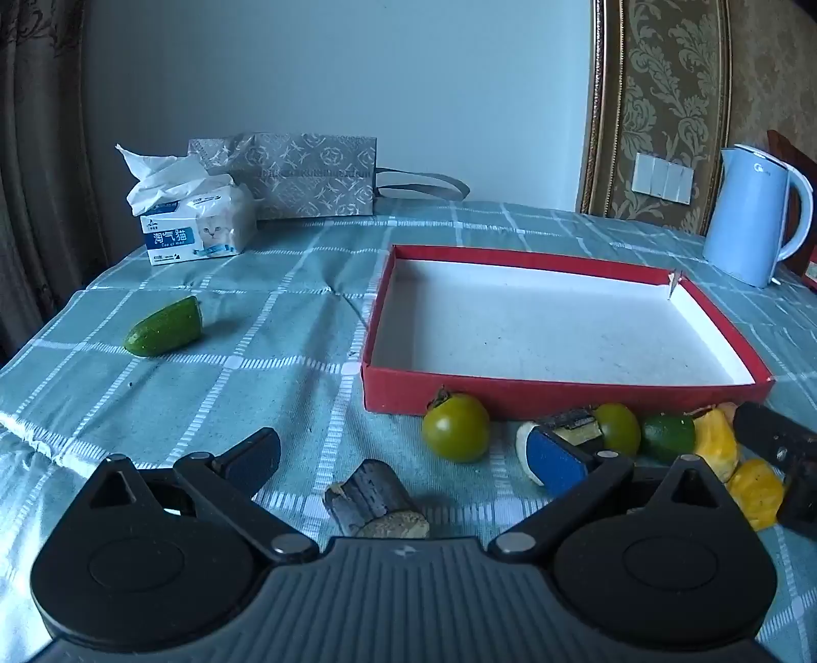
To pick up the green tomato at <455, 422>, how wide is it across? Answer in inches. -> 1.3 in
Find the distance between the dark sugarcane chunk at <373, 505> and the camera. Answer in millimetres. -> 134 mm
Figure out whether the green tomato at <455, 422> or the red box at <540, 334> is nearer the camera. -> The green tomato
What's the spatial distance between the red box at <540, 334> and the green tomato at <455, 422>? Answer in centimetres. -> 14.5 cm
